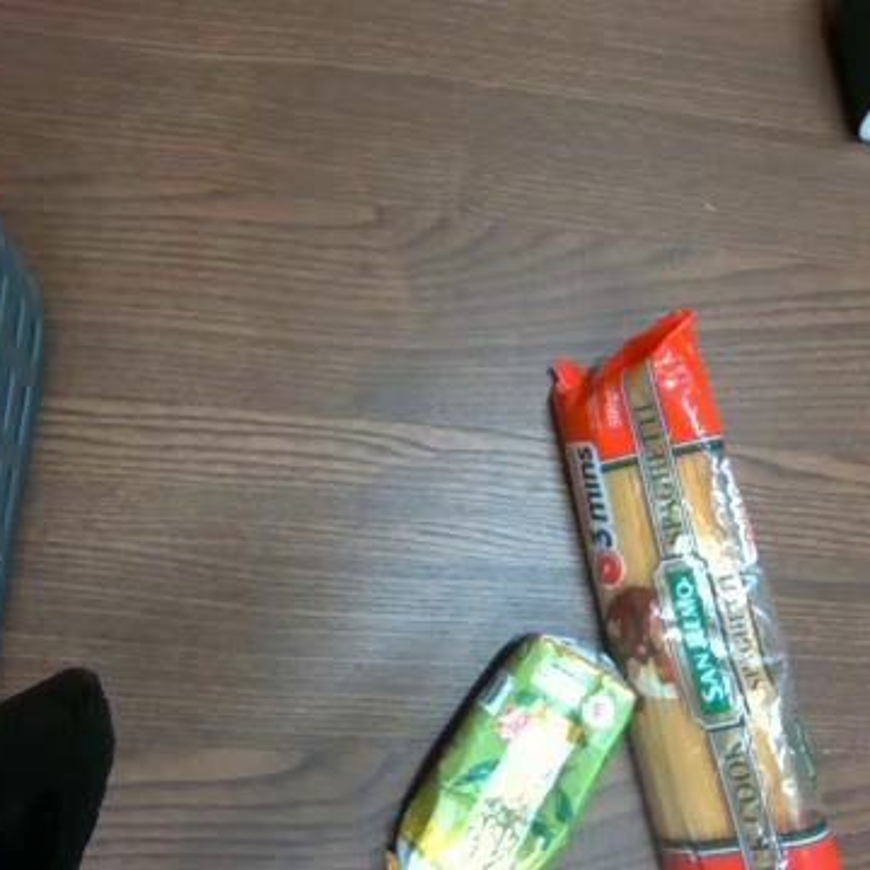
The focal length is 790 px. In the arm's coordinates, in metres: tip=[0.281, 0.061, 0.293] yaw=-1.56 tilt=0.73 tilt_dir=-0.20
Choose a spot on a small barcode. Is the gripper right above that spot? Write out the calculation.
Small barcode: pixel (494, 697)
Spot straight below the gripper: (392, 656)
Gap right in the picture ~ 0.046 m
Gap up in the picture ~ -0.016 m
Picture right, in the arm's axes = (cos(yaw), sin(yaw)) = (cos(-1.56), sin(-1.56)) = (0.011, -1.000)
Picture up, in the arm's axes = (-sin(yaw), cos(yaw)) = (1.000, 0.011)
Move = gap right * picture right + gap up * picture up = 0.046 * (0.011, -1.000) + (-0.016) * (1.000, 0.011) = (-0.015, -0.046) m
Goal = tip + move = (0.281, 0.061) + (-0.015, -0.046) = (0.266, 0.015) m
Distance to move = sqrt((-0.015)**2 + (-0.046)**2) = 0.048 m
Lined up (within 0.02 m)? 0.048 >= 0.02, so no
